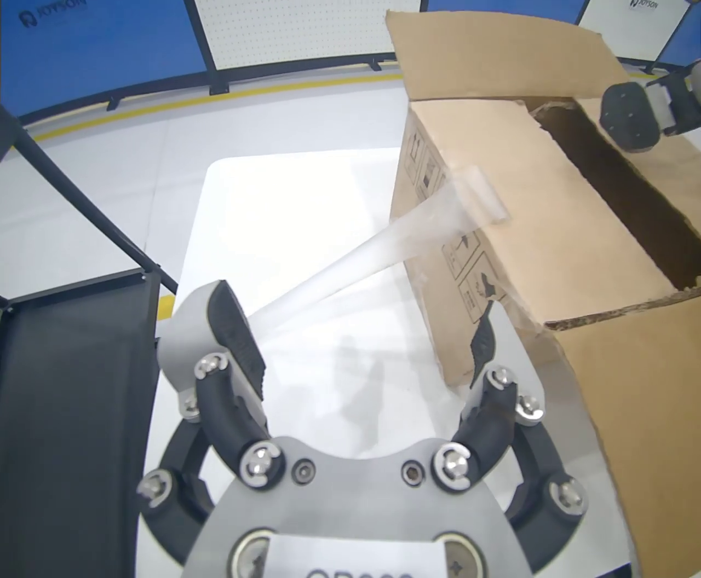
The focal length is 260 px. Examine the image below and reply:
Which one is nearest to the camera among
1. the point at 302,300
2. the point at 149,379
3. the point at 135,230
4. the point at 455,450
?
the point at 455,450

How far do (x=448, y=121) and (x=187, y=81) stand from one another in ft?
7.937

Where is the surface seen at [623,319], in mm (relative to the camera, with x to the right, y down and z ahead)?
(144, 17, 132)

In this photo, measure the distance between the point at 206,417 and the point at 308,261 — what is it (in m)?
0.291

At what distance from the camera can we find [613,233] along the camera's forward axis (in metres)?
0.168

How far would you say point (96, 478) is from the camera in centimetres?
38.2

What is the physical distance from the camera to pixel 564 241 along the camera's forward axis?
0.162 metres

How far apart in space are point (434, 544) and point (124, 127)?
2451 millimetres

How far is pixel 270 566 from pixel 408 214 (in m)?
0.195

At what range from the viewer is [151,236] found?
114.7 cm

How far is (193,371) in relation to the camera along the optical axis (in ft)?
0.266

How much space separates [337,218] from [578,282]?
30.5 cm

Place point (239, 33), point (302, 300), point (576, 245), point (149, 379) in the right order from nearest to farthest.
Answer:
1. point (576, 245)
2. point (302, 300)
3. point (149, 379)
4. point (239, 33)

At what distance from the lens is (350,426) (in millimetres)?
252

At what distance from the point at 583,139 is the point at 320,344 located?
409 millimetres

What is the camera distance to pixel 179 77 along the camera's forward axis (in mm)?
1727

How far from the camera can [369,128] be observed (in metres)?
1.662

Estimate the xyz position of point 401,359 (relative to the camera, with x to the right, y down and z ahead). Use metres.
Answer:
(0.050, 0.077, 0.285)

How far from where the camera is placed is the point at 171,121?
165.2 centimetres

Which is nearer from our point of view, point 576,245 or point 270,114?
point 576,245

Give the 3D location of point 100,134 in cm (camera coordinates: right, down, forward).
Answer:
(-166.1, -100.7, 157.1)

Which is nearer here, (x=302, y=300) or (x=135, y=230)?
(x=302, y=300)
